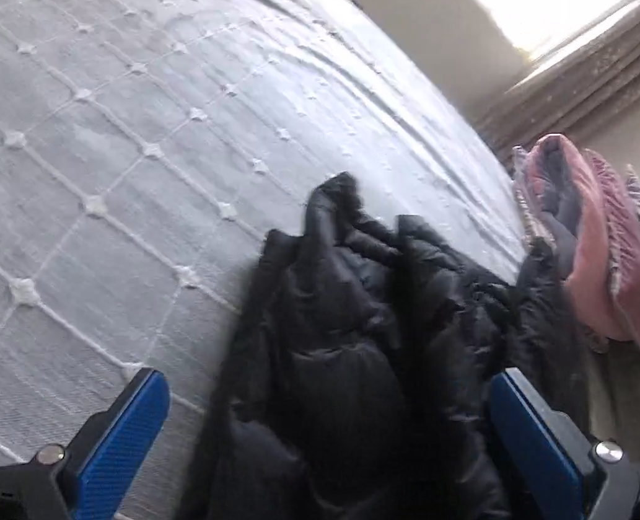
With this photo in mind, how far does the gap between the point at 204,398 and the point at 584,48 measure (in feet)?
9.31

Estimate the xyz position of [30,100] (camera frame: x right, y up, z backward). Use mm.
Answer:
(-170, 95, -162)

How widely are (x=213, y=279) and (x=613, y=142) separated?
2.85 metres

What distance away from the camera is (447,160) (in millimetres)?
747

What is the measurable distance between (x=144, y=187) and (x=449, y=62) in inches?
102.31

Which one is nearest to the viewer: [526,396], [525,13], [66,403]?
[526,396]

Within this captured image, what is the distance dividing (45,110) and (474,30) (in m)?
2.67

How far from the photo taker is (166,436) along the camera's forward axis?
14.1 centimetres

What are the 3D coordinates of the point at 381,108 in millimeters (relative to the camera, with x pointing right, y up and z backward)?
(105, 262, -617)

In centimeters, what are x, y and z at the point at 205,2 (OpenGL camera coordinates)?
(-14.5, 32.5, -38.7)

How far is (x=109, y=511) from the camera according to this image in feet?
0.21

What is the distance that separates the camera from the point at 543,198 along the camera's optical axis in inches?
42.91

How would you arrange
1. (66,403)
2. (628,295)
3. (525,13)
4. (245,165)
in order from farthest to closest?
(525,13) > (628,295) > (245,165) > (66,403)

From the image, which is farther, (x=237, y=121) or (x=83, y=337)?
(x=237, y=121)

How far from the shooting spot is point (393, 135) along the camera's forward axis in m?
0.57

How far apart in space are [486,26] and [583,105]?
2.770ft

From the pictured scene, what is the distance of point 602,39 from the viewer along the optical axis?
1708mm

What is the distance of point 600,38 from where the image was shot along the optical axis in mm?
1705

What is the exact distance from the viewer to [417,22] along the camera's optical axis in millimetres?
2122

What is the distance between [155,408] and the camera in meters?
0.10

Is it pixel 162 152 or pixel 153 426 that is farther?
pixel 162 152

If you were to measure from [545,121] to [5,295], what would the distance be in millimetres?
2748

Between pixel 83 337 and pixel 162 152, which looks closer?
pixel 83 337
